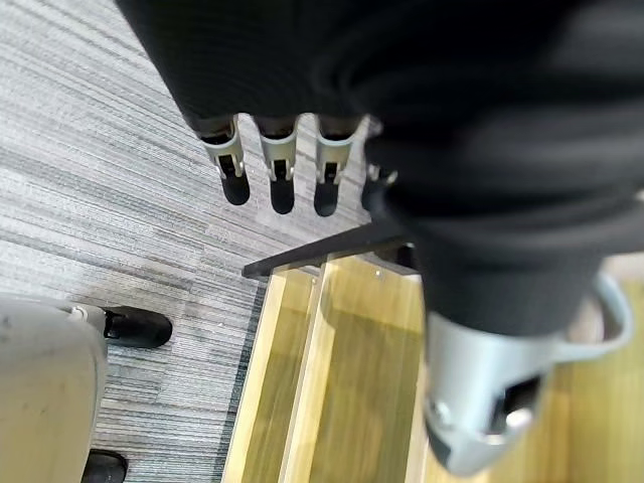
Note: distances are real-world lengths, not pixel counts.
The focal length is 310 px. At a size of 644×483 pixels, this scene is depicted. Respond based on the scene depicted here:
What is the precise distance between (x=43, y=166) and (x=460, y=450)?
679 millimetres

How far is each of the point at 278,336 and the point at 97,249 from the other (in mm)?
335

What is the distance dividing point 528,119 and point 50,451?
238mm

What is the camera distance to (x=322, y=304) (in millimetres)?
395

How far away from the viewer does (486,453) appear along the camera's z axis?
2.66 inches

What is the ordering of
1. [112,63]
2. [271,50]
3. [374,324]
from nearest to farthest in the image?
1. [271,50]
2. [374,324]
3. [112,63]

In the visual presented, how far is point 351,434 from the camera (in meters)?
0.394

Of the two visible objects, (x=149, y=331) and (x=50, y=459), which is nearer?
(x=50, y=459)

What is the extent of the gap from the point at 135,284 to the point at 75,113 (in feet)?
0.996

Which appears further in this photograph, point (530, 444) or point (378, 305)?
point (378, 305)

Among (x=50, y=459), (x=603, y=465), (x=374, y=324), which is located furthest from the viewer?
(x=374, y=324)

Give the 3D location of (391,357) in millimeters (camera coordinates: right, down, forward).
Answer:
(85, 135, 431)

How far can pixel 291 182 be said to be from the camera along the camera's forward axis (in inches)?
7.00

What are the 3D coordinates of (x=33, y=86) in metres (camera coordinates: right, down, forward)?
(-0.482, -0.282, 0.501)

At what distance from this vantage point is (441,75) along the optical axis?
0.137 feet

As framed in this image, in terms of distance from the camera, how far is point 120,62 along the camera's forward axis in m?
0.562

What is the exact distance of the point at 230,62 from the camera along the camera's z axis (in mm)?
60

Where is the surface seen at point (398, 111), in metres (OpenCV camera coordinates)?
(0.011, -0.023, 0.050)

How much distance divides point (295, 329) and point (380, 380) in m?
0.196

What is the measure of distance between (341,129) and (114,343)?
55.1cm

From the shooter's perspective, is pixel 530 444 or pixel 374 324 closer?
pixel 530 444

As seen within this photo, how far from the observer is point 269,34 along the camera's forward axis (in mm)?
52

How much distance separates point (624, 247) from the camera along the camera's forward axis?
4.8 centimetres
